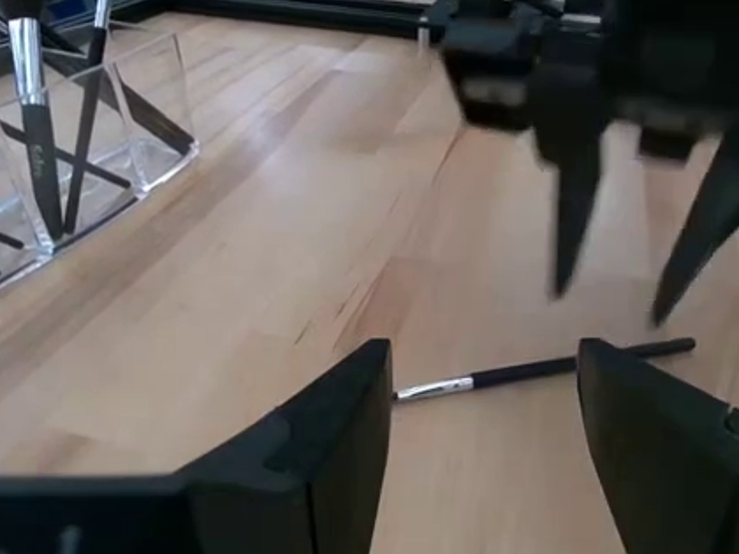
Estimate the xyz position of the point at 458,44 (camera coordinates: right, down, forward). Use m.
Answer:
(0.034, -0.089, 0.214)

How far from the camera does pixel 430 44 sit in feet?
1.866

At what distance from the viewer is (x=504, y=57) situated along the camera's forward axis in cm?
20.9

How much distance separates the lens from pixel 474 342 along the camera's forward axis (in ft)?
0.821

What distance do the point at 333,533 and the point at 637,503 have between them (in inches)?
1.72

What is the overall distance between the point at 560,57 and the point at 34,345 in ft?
0.803

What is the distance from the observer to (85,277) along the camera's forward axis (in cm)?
29.5

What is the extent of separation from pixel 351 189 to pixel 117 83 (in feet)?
0.448

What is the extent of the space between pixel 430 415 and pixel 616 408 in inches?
5.57

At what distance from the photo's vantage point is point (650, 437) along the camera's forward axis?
2.90 inches

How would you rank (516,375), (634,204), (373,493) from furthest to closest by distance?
(634,204)
(516,375)
(373,493)

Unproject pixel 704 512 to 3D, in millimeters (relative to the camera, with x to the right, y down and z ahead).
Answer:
(39, 27, 62)

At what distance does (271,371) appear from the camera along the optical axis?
241 mm

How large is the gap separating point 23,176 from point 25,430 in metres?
0.125

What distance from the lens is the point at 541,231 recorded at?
31.6 cm

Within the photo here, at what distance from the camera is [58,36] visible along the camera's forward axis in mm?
327

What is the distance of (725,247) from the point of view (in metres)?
0.298

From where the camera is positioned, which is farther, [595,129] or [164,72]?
[164,72]

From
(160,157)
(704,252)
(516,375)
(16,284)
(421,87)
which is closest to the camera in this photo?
(704,252)

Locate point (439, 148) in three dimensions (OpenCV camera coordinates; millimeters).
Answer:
(50, -90, 396)

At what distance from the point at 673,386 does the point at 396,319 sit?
18.7cm

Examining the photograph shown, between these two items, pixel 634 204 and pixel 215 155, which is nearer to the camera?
pixel 634 204

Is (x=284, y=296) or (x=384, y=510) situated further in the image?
(x=284, y=296)
